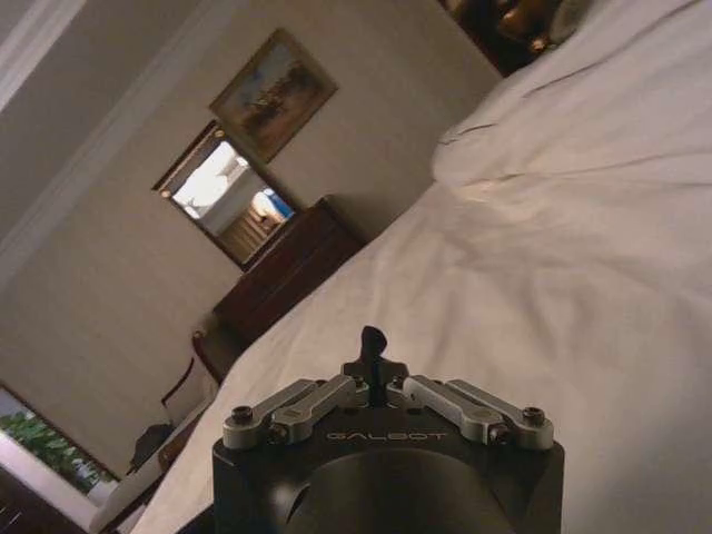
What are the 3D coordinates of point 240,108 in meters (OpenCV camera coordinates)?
(-0.827, -1.219, 3.241)

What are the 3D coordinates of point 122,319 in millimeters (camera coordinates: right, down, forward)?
(-1909, 405, 3618)

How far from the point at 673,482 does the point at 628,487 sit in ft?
0.065

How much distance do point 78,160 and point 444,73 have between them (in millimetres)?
2827

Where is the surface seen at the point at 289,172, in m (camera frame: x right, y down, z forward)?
(-0.474, -0.755, 3.341)

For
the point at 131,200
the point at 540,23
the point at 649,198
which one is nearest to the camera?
the point at 649,198

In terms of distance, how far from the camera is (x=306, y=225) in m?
2.948

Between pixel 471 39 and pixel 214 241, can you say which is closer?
pixel 471 39

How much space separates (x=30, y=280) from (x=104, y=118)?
1509 mm

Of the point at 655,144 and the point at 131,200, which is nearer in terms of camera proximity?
the point at 655,144

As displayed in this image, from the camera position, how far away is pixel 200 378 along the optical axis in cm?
362.1

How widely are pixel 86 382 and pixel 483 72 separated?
4.087 metres

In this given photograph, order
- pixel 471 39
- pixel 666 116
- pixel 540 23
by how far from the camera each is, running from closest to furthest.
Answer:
pixel 666 116
pixel 540 23
pixel 471 39

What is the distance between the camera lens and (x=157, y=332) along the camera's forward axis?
3.633 m

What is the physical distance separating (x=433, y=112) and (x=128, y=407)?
3526 mm

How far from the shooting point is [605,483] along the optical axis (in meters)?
0.213

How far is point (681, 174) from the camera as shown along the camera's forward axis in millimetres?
334

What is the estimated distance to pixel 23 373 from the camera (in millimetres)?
3736

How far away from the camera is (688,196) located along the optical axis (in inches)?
13.23

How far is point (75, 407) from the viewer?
379.1 centimetres

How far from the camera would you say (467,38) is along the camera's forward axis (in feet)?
10.180

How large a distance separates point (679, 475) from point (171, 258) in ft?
12.061

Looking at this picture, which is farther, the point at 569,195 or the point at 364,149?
the point at 364,149
